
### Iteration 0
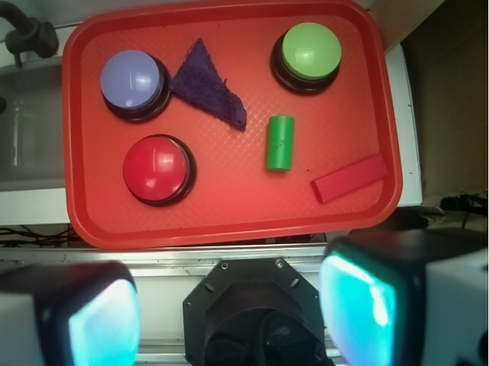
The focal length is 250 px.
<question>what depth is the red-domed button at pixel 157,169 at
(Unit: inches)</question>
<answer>10.8</answer>
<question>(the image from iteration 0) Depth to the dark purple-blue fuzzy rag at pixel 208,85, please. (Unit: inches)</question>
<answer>11.8</answer>

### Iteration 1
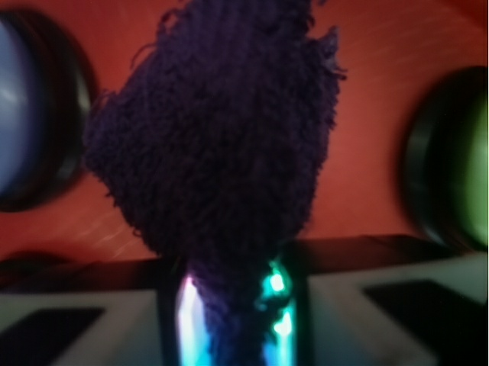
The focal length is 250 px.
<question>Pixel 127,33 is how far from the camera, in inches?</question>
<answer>3.5</answer>
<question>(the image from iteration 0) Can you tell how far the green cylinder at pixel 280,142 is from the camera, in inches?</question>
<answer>11.3</answer>
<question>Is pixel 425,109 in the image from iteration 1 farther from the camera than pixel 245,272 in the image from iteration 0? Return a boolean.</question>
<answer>False</answer>
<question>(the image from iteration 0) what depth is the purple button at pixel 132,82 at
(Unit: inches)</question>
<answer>11.0</answer>
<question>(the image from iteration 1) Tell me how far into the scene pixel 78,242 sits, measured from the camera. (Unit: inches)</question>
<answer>4.1</answer>
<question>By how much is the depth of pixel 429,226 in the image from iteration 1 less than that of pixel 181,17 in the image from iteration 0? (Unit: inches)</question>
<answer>8.3</answer>
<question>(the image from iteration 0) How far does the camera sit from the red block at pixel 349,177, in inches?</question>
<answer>11.8</answer>
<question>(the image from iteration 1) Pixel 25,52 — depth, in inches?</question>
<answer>2.7</answer>
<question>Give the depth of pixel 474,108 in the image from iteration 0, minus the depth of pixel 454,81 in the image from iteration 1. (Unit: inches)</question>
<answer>6.1</answer>
